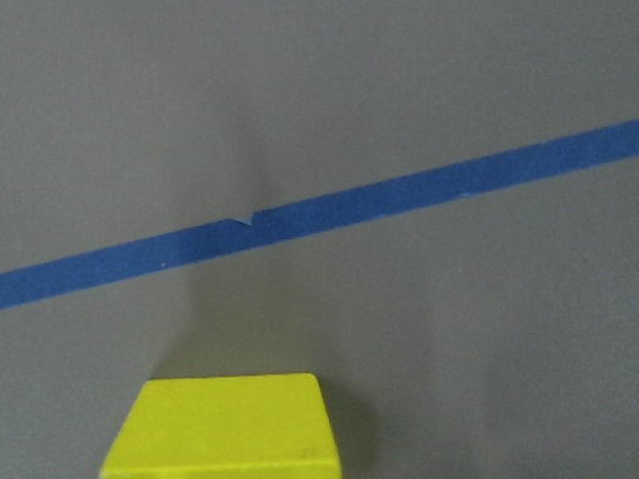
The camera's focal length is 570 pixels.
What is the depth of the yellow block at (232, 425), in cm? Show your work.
Physical size ≈ 4.8 cm
Opposite edges: (123, 425), (328, 425)
Size in the image = 328 - 123 = 205 px
Distance = focal length · physical size / size in the image = 570 · 4.8 / 205 = 13.3 cm
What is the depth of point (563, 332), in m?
0.161
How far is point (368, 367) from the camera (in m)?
0.163
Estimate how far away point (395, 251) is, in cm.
16.1
